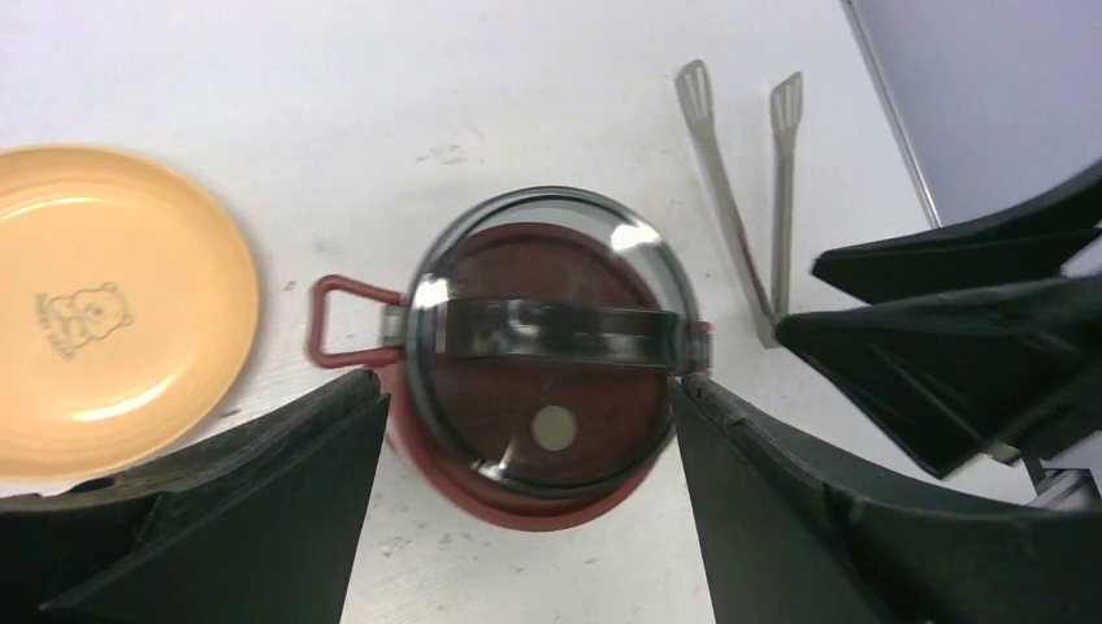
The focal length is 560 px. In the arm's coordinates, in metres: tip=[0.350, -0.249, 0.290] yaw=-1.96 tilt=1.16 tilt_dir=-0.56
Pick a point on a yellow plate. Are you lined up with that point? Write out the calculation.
Yellow plate: at (128, 273)
Where the gripper would land if it went straight down: (457, 410)
Error right in the image ≈ -0.184 m
Error up in the image ≈ 0.093 m
Image right, in the arm's axes = (cos(yaw), sin(yaw)) = (cos(-1.96), sin(-1.96)) = (-0.379, -0.925)
Image up, in the arm's axes = (-sin(yaw), cos(yaw)) = (0.925, -0.379)
Move = error right × image right + error up × image up = -0.184 × (-0.379, -0.925) + 0.093 × (0.925, -0.379) = (0.156, 0.135) m
Goal = tip + move = (0.350, -0.249) + (0.156, 0.135) = (0.506, -0.114) m
Length of the move = √(0.156² + 0.135²) = 0.206 m
Lined up (within 0.02 m)? 0.206 ≥ 0.02, so no
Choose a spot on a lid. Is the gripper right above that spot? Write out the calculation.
Lid: at (552, 330)
Where the gripper would land if it went straight down: (457, 410)
Error right in the image ≈ 0.028 m
Error up in the image ≈ 0.029 m
Image right, in the arm's axes = (cos(yaw), sin(yaw)) = (cos(-1.96), sin(-1.96)) = (-0.379, -0.925)
Image up, in the arm's axes = (-sin(yaw), cos(yaw)) = (0.925, -0.379)
Move = error right × image right + error up × image up = 0.028 × (-0.379, -0.925) + 0.029 × (0.925, -0.379) = (0.016, -0.037) m
Goal = tip + move = (0.350, -0.249) + (0.016, -0.037) = (0.366, -0.286) m
Length of the move = √(0.016² + (-0.037)²) = 0.040 m
Lined up (within 0.02 m)? 0.040 ≥ 0.02, so no
